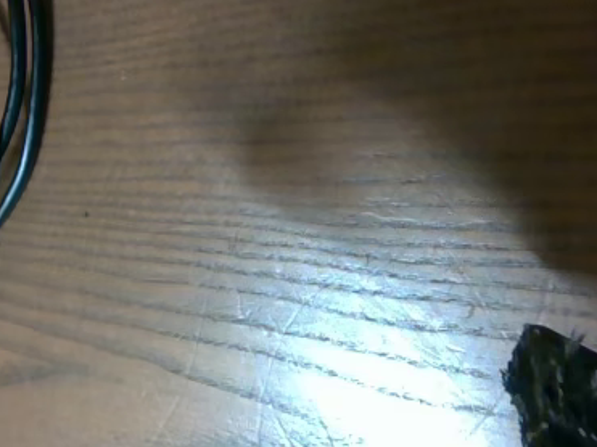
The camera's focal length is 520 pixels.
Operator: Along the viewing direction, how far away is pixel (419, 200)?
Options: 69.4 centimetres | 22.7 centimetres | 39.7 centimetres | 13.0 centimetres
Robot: 13.0 centimetres
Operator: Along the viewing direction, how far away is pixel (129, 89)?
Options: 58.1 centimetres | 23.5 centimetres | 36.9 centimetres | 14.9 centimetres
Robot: 14.9 centimetres
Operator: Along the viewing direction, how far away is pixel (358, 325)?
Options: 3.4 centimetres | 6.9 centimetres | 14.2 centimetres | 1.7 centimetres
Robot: 14.2 centimetres
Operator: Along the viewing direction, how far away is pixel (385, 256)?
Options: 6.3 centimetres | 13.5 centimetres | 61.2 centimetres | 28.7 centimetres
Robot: 13.5 centimetres
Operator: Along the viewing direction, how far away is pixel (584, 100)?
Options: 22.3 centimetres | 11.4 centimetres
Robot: 11.4 centimetres
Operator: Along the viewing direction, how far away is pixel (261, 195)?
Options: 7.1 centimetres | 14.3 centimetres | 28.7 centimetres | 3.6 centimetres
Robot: 14.3 centimetres
